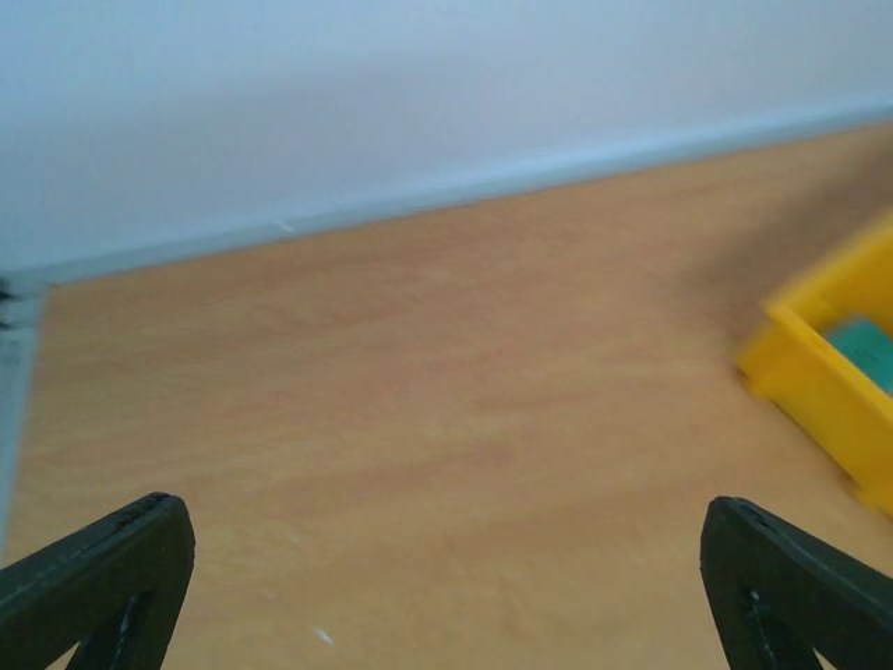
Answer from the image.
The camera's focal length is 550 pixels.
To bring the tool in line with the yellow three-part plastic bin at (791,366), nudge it right.
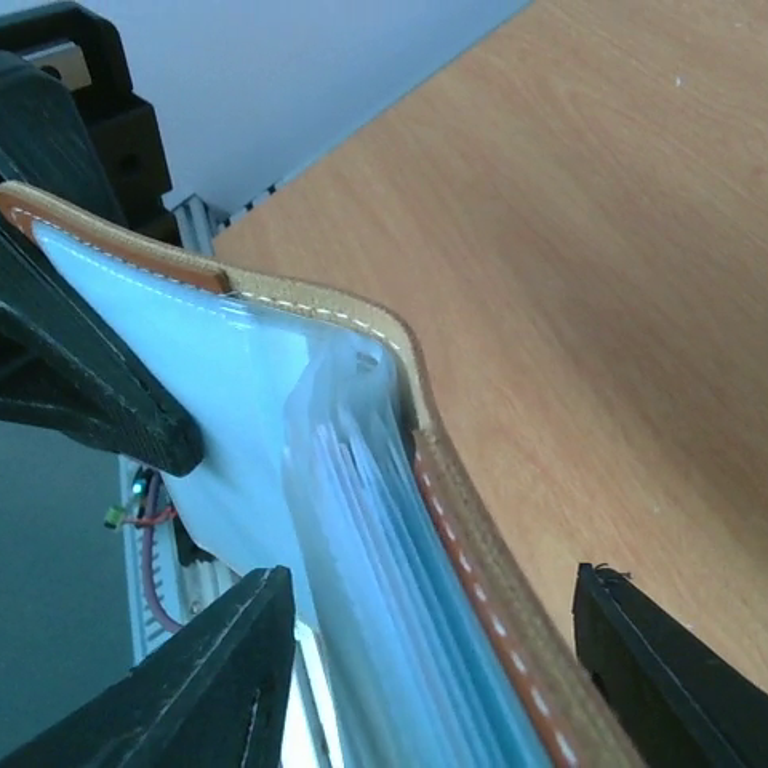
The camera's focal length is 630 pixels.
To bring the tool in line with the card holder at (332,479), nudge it left.
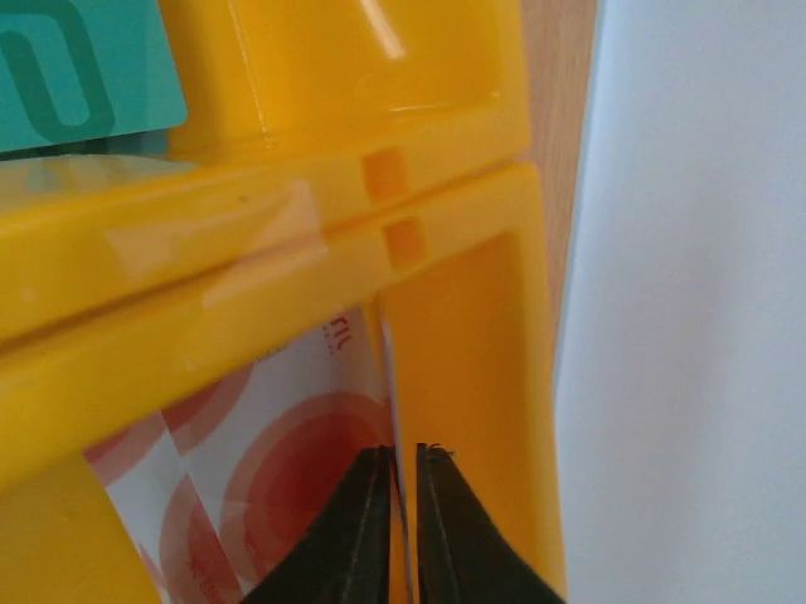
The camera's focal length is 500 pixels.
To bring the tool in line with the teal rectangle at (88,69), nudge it left.
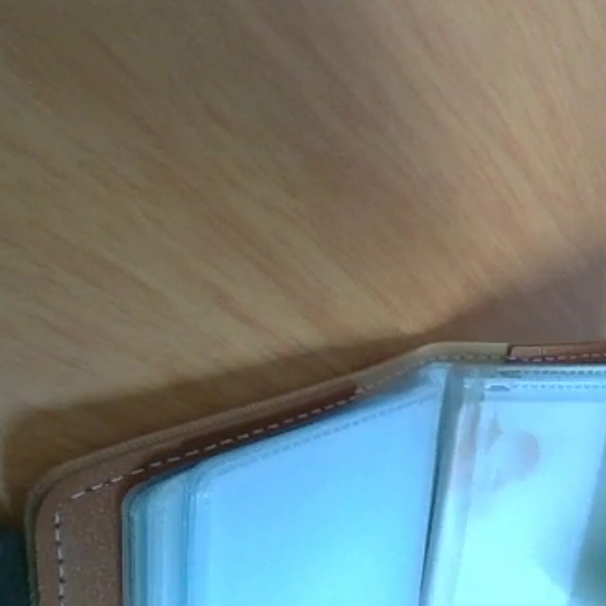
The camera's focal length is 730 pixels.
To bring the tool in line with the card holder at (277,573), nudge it left.
